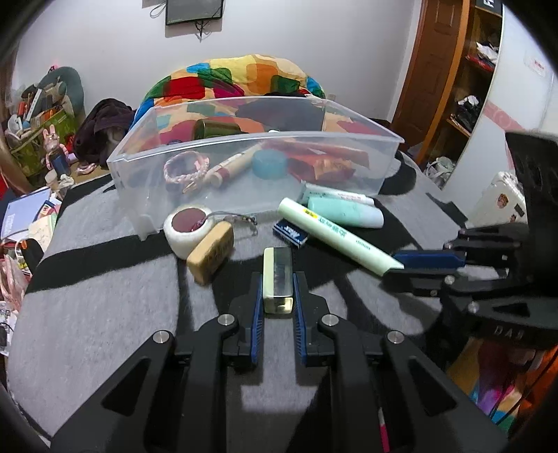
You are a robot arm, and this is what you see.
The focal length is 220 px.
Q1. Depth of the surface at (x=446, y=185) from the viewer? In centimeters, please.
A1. Maybe 110.2 centimeters.

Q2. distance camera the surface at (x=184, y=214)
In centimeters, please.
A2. Maybe 14.5 centimeters.

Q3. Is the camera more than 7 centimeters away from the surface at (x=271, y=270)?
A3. Yes.

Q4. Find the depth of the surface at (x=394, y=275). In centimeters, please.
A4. I'd estimate 12.7 centimeters.

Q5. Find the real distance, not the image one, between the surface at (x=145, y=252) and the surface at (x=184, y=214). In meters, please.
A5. Somewhere around 0.048 meters.

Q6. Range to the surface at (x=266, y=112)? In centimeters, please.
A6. Looks like 26.9 centimeters.

